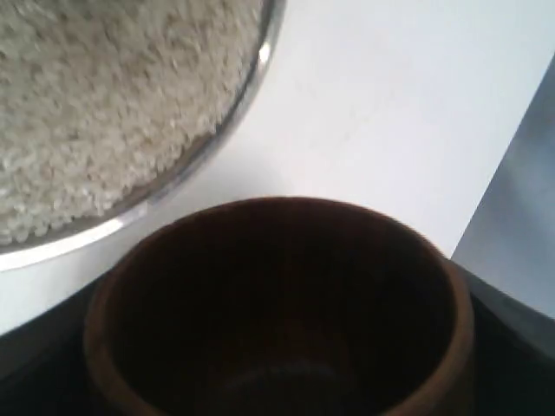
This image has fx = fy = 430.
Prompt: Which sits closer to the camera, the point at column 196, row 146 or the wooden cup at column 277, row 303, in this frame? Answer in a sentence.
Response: Between the point at column 196, row 146 and the wooden cup at column 277, row 303, the lens is nearest to the wooden cup at column 277, row 303.

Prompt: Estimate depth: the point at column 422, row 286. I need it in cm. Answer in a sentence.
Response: The point at column 422, row 286 has a depth from the camera of 10.1 centimetres.

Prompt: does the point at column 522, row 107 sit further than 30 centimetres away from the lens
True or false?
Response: true

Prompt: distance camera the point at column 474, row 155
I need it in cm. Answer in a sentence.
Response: Along the camera's viewing axis, the point at column 474, row 155 is 39.7 centimetres out.

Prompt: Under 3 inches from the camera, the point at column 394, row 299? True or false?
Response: false

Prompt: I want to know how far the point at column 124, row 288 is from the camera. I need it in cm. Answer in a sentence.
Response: Measured from the camera, the point at column 124, row 288 is 9.3 centimetres away.

